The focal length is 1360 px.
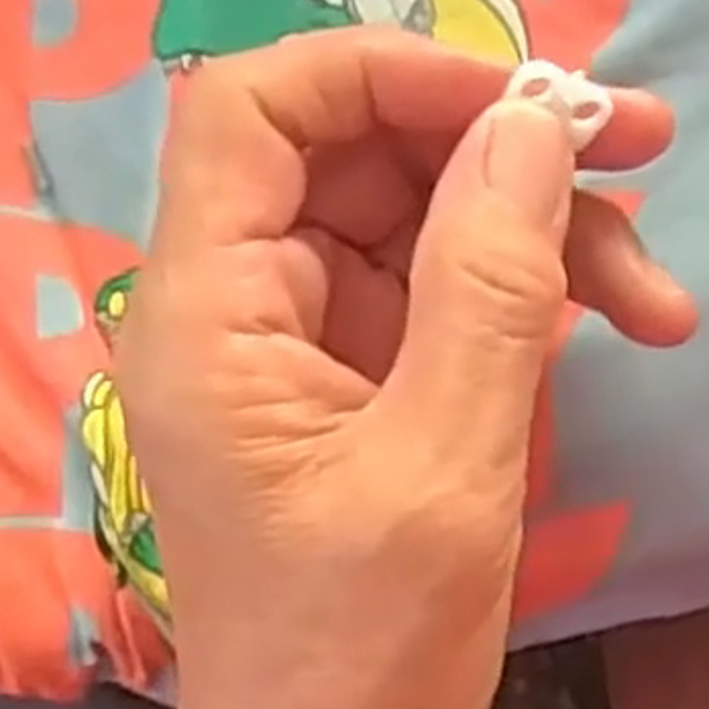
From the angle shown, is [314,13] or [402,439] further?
[314,13]

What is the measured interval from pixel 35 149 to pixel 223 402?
0.106 metres

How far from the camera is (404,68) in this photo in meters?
0.207

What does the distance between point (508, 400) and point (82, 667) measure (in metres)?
0.112

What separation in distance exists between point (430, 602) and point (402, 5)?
0.139m

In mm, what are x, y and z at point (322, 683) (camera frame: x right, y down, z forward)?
(-4, 47, 200)

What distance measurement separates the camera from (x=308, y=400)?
0.671 ft

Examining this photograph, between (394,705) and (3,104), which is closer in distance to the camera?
(394,705)

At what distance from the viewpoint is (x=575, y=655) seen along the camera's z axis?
0.775 metres

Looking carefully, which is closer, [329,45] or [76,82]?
[329,45]

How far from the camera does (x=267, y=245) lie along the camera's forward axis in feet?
0.675

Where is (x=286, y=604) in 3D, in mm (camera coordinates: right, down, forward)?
(-10, 36, 200)

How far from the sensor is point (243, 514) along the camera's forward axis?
0.659 ft

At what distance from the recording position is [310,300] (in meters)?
0.215

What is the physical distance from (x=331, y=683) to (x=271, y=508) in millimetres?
26

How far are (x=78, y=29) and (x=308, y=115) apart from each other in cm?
10.1

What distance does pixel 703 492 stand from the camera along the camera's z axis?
0.271 meters

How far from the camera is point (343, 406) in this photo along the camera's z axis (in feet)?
0.680

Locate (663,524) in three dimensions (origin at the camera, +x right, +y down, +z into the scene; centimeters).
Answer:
(6.1, 3.3, 26.9)

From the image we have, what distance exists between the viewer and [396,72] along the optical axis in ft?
0.679

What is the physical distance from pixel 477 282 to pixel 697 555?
10.5cm
